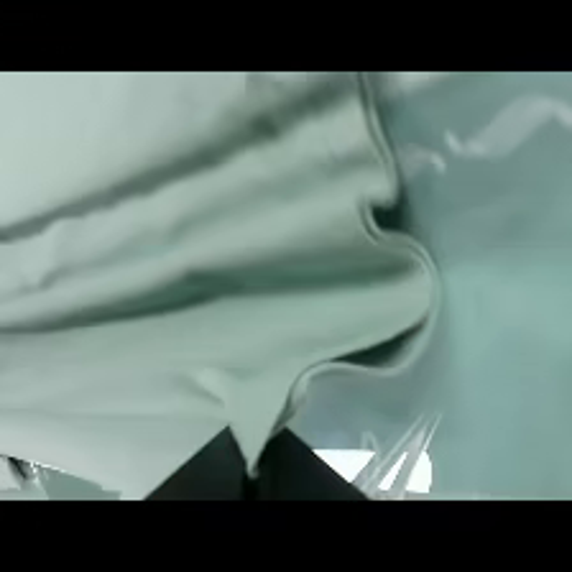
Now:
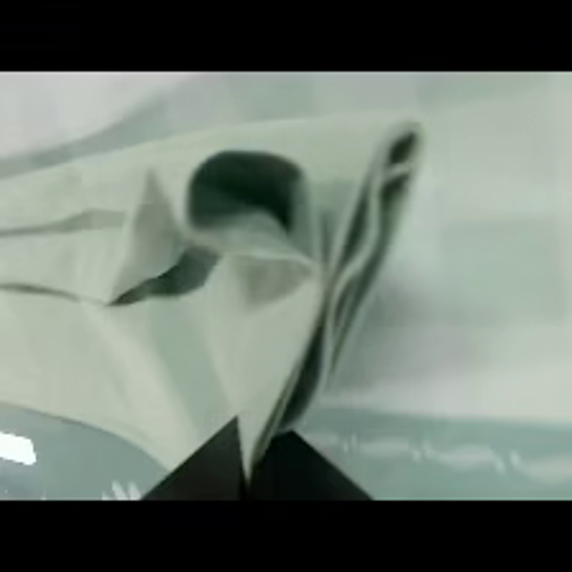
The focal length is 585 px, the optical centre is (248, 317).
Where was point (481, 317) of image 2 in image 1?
out of view
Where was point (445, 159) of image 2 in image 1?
out of view
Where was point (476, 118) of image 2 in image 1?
out of view
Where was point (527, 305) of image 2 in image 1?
out of view
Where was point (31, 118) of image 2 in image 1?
out of view
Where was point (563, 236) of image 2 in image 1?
out of view
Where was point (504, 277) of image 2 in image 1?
out of view
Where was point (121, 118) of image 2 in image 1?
out of view
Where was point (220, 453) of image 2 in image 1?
on the gripper
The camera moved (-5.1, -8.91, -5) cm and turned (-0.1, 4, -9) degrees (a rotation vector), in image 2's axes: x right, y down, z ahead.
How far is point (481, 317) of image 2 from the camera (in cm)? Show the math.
Same point in image 1: out of view, so can't triangulate
Estimated depth ≈ 22.4 cm
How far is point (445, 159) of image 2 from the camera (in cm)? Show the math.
Same point in image 1: out of view, so can't triangulate
Estimated depth ≈ 20.8 cm
